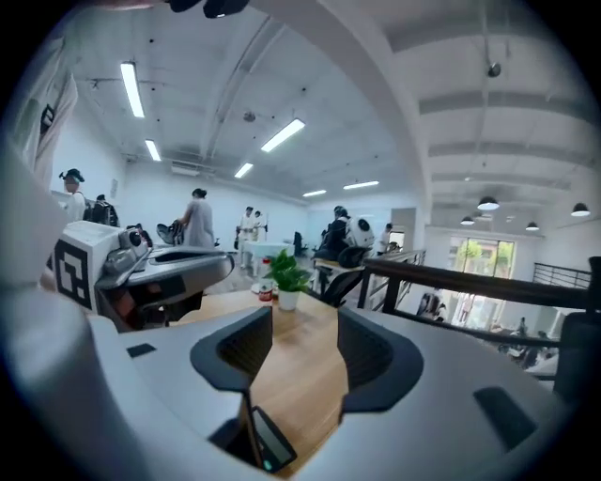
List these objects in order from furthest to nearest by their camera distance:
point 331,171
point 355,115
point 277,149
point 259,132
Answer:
point 331,171
point 277,149
point 259,132
point 355,115

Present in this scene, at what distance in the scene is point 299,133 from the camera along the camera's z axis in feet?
11.028

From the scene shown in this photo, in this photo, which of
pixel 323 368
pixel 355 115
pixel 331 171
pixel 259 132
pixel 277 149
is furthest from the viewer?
pixel 331 171

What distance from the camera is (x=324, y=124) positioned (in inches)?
115.22

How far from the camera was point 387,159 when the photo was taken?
393.1cm

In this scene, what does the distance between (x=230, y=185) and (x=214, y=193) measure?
2.440 ft

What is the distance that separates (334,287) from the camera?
0.848 m

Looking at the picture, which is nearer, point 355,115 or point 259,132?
point 355,115

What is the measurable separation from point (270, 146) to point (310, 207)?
4.737 meters

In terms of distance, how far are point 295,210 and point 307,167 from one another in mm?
2272

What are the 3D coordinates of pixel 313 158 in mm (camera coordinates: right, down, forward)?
(359, -2855, 4658)

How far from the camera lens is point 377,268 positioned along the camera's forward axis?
68.2cm

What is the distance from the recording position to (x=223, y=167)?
4864 mm

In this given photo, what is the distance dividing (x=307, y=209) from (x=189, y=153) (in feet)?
18.886

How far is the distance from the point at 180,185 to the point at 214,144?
226.2 centimetres

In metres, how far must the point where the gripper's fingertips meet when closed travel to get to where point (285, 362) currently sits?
0.381

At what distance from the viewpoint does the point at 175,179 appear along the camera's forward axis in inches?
160.22

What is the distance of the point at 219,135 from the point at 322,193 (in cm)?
506.8

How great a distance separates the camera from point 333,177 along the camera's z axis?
237.53 inches

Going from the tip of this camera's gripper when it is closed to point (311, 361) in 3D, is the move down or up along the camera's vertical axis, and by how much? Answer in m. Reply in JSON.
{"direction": "down", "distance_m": 0.312}

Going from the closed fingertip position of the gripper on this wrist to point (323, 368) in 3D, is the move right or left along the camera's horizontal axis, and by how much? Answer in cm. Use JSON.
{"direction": "right", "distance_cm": 6.5}

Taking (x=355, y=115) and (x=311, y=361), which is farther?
(x=355, y=115)

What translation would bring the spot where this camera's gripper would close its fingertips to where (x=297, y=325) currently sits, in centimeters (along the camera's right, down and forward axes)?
(-1.7, 30.1, 41.7)

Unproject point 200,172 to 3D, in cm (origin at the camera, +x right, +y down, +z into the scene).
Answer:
(-377.3, -243.1, 428.2)

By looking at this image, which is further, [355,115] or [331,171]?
[331,171]

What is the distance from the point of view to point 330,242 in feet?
6.622

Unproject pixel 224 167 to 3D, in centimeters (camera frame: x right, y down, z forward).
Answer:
(-310.6, -281.3, 488.9)
